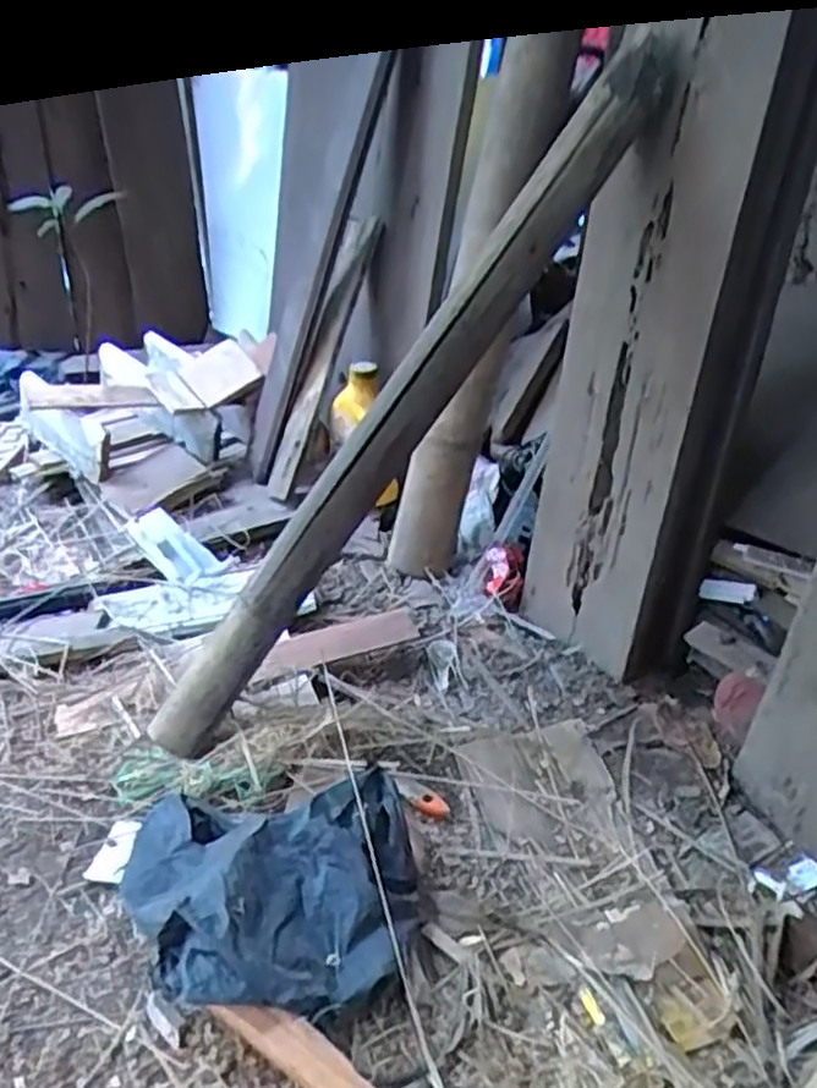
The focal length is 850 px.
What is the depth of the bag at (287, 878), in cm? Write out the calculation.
Opposite edges: (119, 888), (418, 888)
Real size ≈ 23.7 cm
Size in the image = 418 − 119 = 299 px
Depth = focal length × real size ÷ size in the image = 850 × 23.7 ÷ 299 = 67.4 cm
